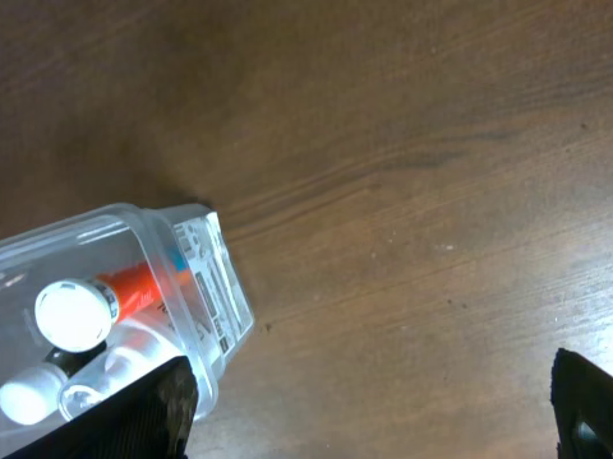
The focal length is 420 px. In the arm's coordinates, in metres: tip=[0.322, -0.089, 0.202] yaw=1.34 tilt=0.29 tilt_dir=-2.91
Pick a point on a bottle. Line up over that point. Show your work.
Bottle: pixel (27, 393)
Where the gripper would land: (397, 226)
Error right in the picture ≈ -0.202 m
Error up in the picture ≈ -0.083 m
Picture right, in the arm's axes = (cos(yaw), sin(yaw)) = (cos(1.34), sin(1.34)) = (0.229, 0.973)
Picture up, in the arm's axes = (-sin(yaw), cos(yaw)) = (-0.973, 0.229)
Move = error right · picture right + error up · picture up = -0.202 · (0.229, 0.973) + (-0.083) · (-0.973, 0.229) = (0.035, -0.216) m
Goal = tip + move = (0.322, -0.089) + (0.035, -0.216) = (0.357, -0.305) m
Distance to move = √(0.035² + (-0.216)²) = 0.219 m
Already lined up (within 0.02 m)? 0.219 ≥ 0.02, so no
